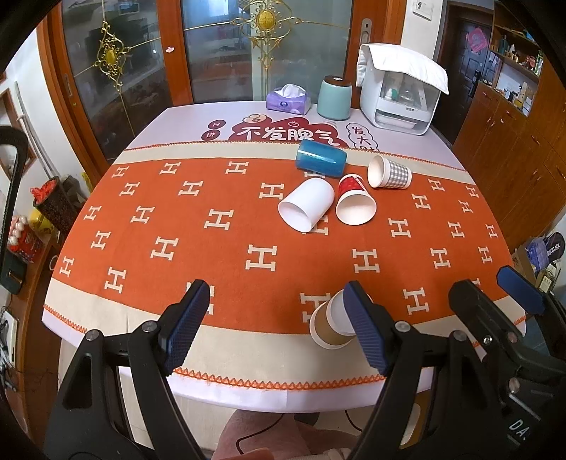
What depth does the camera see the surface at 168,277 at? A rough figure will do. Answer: Around 32 centimeters.
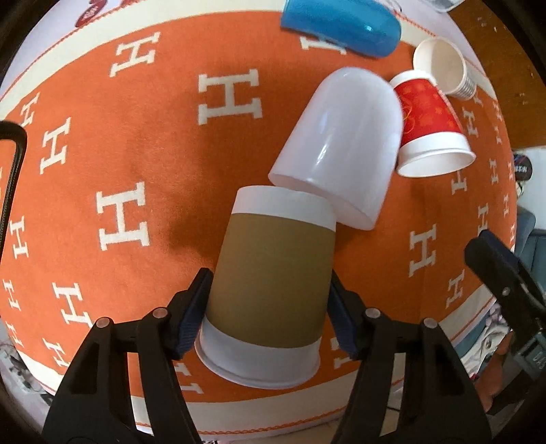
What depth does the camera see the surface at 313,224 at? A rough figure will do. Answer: Around 9 centimeters.
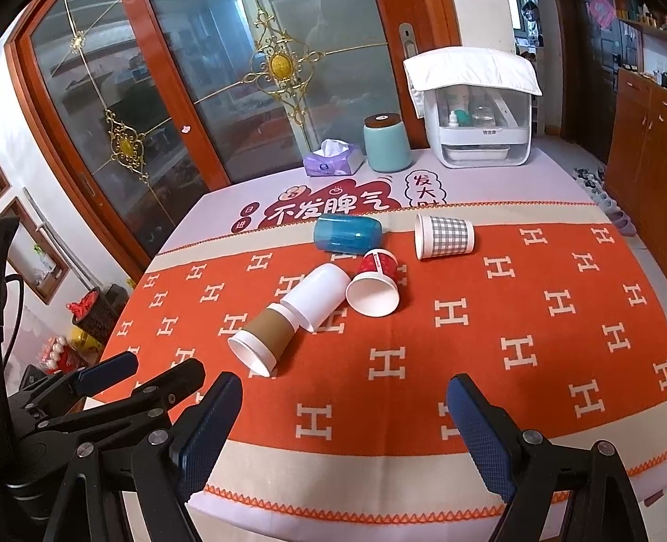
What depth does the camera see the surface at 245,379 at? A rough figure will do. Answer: Around 40 centimeters.
